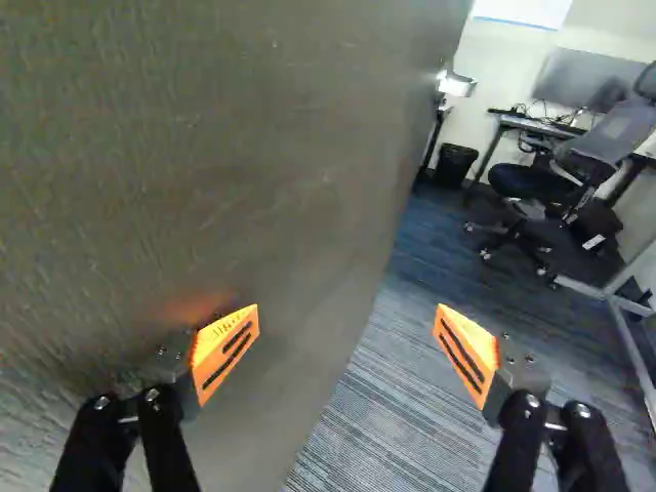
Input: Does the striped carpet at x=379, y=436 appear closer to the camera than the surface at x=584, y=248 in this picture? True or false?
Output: True
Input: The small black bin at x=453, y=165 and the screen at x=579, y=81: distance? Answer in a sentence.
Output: Taking depth into account, the small black bin at x=453, y=165 and the screen at x=579, y=81 are 1.08 m apart.
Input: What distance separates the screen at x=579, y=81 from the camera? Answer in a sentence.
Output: Along the camera's viewing axis, the screen at x=579, y=81 is 1.85 m out.
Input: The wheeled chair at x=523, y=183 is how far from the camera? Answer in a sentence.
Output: The wheeled chair at x=523, y=183 appears at a camera distance of 1.50 m.
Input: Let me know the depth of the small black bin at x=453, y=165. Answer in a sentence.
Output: The depth of the small black bin at x=453, y=165 is 2.52 m.
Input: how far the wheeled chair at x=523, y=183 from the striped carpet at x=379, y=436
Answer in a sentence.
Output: The wheeled chair at x=523, y=183 and the striped carpet at x=379, y=436 are 1.61 m apart.
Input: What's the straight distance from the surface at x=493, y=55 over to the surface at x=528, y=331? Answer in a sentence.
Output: The estimated distance from the surface at x=528, y=331 to the surface at x=493, y=55 is 2.34 m.
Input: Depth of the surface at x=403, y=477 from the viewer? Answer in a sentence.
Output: The surface at x=403, y=477 appears at a camera distance of 0.76 m.
